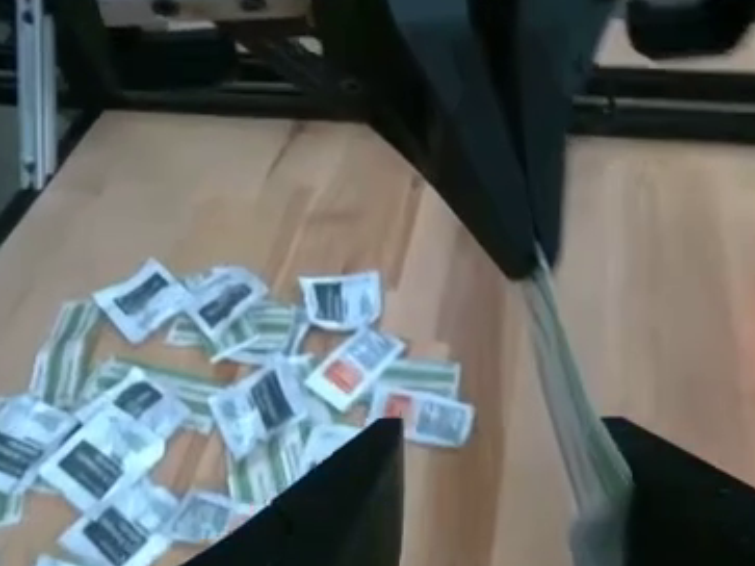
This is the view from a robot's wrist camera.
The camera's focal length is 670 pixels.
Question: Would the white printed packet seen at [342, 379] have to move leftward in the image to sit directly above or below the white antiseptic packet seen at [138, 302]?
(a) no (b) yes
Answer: (b) yes

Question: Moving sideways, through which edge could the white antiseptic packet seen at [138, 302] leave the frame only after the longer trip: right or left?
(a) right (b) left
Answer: (a) right

